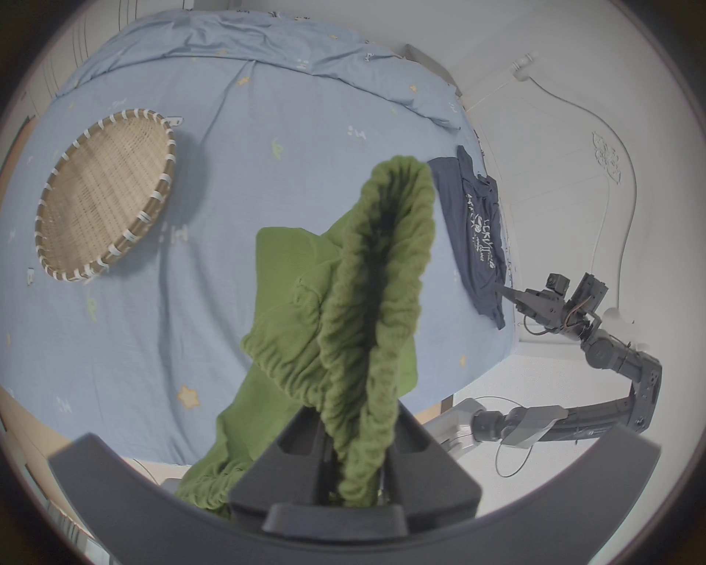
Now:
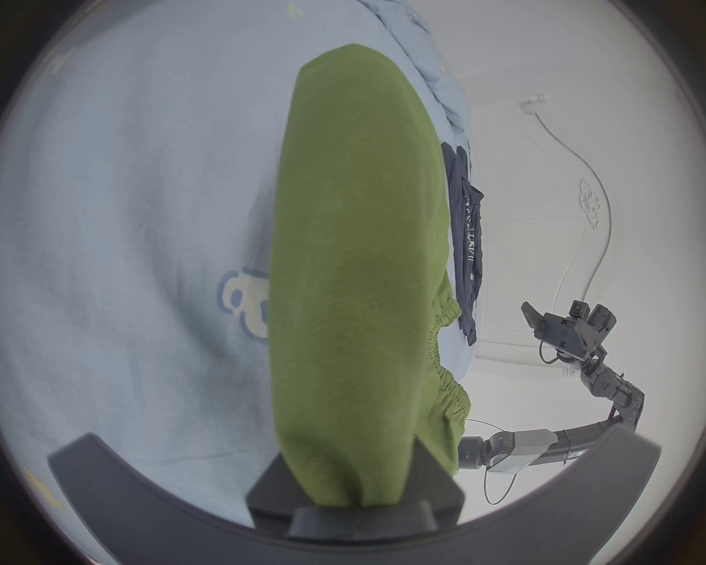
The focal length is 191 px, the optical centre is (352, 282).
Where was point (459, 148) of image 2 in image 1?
[459, 148]
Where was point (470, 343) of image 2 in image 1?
[499, 327]
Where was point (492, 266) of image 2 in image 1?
[523, 249]
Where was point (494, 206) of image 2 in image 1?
[514, 188]
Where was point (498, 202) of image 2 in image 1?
[517, 182]
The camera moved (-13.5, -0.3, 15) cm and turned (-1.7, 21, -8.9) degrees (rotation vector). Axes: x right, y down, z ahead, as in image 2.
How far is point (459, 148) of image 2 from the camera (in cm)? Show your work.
In image 1: (459, 148)
Lens distortion: too large to triangulate
Depth ≈ 55.9 cm
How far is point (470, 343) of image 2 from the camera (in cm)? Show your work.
In image 1: (499, 327)
Lens distortion: too large to triangulate
Depth ≈ 55.3 cm
